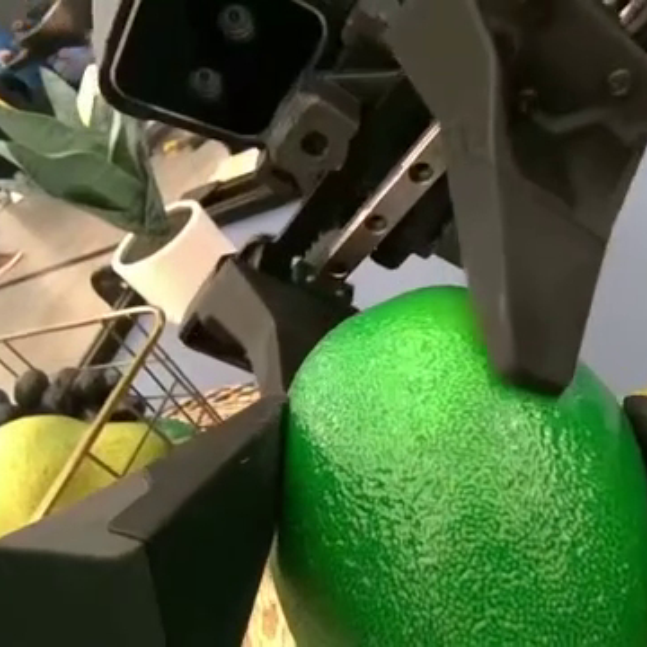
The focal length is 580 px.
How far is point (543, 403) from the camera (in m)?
0.09
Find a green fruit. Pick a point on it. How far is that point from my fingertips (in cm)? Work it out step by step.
Where the fingertips would meet: at (459, 430), depth ≈ 11.0 cm
Green fruit: at (469, 536), depth ≈ 7.7 cm
Forward = object depth - fingertip depth = 7.7 - 11.0 = -3.3 cm
Right of the fingertips ≈ -0.2 cm
Down from the fingertips ≈ 0.8 cm
Distance = sqrt(forward^2 + right^2 + down^2) = sqrt((-3.3)^2 + (-0.2)^2 + 0.8^2) = 3.4 cm
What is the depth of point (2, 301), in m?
3.65
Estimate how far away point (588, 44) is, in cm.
11.3
